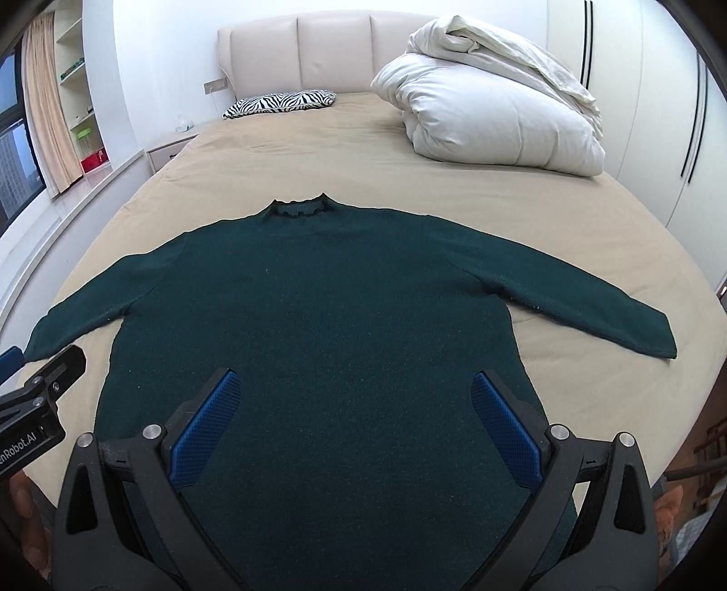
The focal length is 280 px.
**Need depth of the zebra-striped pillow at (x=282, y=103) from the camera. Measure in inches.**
~47.1 in

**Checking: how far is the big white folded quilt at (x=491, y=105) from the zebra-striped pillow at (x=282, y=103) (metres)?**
~1.130 m

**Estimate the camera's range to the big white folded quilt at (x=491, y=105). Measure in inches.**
~20.2 in

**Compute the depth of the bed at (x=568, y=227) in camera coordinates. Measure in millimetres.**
~451 mm

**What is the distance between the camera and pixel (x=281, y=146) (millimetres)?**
~739 mm

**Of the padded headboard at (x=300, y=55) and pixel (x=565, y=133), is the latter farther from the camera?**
no

